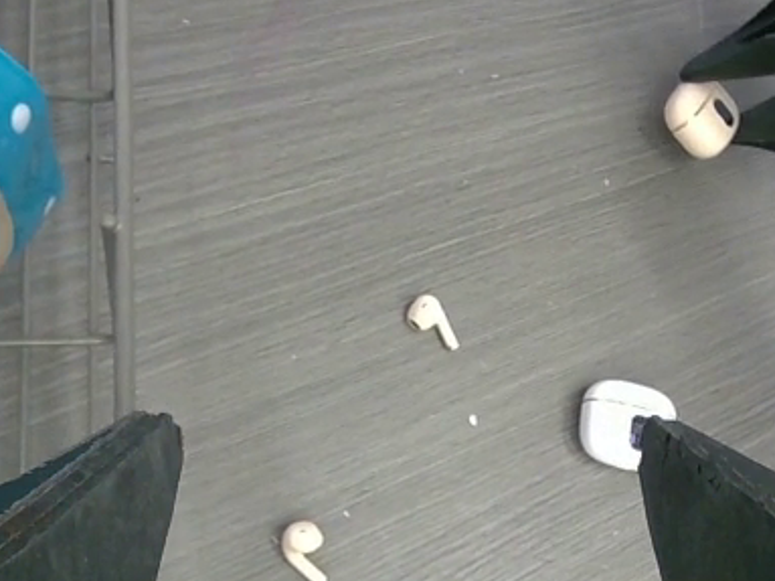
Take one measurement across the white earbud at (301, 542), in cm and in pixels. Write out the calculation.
Actual size: about 2.5 cm
Edge pixels: (300, 521), (305, 577)
Size in the image = sqrt((305 - 300)^2 + (577 - 521)^2) = 56 px
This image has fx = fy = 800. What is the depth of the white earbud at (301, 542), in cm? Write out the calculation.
Depth = focal length * actual size / size in the image = 800 * 2.5 / 56 = 35.7 cm
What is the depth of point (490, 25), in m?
0.474
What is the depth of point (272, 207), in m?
0.396
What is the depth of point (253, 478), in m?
0.359
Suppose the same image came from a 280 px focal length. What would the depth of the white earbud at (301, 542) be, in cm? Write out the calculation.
Depth = focal length * actual size / size in the image = 280 * 2.5 / 56 = 12.5 cm
